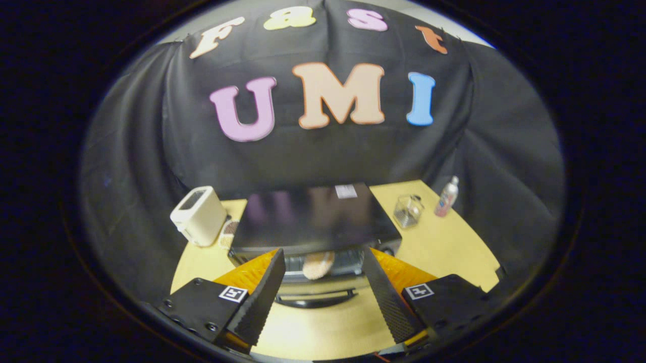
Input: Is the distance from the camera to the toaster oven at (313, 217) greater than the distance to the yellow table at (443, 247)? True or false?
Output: false
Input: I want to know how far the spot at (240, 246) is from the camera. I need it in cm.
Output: Maybe 25.4 centimetres.
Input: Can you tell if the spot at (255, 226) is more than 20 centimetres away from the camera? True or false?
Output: true
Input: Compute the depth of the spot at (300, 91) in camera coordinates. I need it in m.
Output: The camera is 0.510 metres from the spot at (300, 91).
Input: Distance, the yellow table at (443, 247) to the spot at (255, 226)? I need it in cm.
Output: Roughly 56.3 centimetres in a straight line.
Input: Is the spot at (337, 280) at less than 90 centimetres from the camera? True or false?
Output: true
